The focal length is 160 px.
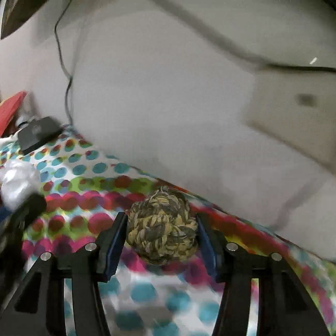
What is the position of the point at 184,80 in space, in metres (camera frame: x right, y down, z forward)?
(0.018, -0.091, 0.146)

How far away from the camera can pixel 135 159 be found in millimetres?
246

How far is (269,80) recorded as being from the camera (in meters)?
0.104

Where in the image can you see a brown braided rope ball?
(162, 228)

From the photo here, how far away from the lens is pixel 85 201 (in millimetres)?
180

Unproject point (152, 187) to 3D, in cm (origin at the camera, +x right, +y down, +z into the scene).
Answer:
(-2.1, 2.6, 21.2)

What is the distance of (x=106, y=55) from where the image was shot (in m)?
0.165

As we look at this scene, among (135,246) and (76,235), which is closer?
(135,246)

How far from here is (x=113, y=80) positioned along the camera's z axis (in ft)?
0.607

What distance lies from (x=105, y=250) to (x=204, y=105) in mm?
152

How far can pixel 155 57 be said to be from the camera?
0.143m

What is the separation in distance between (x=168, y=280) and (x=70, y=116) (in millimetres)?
333

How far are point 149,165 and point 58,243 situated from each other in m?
0.167

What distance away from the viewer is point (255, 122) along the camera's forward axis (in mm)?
135

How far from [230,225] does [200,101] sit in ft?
0.476

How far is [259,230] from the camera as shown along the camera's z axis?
171mm

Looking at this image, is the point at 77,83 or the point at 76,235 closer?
the point at 76,235
